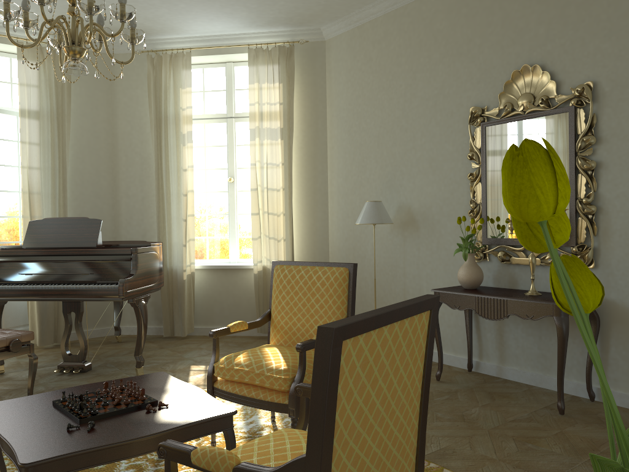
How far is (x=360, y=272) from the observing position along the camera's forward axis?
238 inches

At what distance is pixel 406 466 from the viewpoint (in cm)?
176

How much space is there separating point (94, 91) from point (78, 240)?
260 centimetres

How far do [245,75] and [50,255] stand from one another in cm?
333

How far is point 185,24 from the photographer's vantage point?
611cm

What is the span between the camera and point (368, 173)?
5881 mm

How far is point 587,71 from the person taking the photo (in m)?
4.01

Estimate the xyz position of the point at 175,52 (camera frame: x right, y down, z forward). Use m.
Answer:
(-1.69, -2.24, 6.65)

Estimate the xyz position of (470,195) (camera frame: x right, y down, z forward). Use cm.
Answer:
(139, -36, 485)

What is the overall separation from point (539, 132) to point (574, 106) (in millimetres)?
317

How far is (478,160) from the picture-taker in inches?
185

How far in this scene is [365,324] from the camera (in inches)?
54.9

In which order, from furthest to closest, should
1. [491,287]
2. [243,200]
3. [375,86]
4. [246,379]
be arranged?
[243,200] → [375,86] → [491,287] → [246,379]

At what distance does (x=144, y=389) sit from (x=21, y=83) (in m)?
4.82

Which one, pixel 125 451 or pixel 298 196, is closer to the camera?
pixel 125 451

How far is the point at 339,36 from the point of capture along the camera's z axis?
20.4 ft

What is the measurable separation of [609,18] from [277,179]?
361cm

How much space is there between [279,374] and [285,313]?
2.20 feet

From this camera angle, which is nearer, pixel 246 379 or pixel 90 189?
pixel 246 379

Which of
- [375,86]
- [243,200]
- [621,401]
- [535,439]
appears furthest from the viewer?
[243,200]

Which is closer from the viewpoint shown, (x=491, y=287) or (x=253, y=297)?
(x=491, y=287)

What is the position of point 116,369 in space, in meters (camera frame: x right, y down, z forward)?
(-1.86, 1.26, 5.13)

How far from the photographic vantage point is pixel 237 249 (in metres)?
6.91
